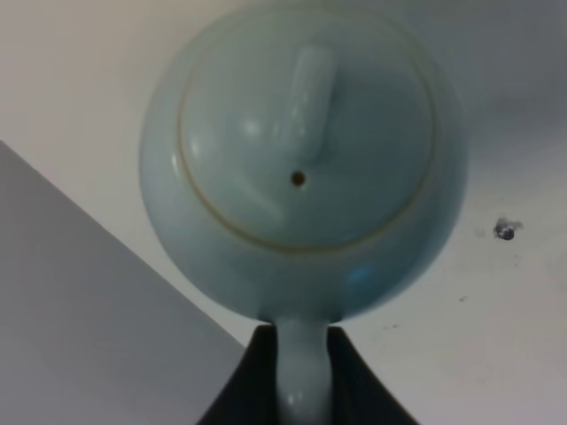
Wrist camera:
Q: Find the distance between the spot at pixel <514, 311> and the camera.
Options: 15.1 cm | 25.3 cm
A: 25.3 cm
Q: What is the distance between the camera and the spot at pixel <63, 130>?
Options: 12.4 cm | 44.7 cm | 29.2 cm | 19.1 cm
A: 29.2 cm
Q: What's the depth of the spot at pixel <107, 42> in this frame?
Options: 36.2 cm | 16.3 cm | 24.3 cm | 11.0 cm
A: 24.3 cm
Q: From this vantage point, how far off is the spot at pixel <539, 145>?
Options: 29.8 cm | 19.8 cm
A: 19.8 cm
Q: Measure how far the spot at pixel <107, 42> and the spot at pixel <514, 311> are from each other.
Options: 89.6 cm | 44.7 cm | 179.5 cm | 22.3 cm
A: 22.3 cm
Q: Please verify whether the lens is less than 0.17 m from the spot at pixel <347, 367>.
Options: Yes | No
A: Yes
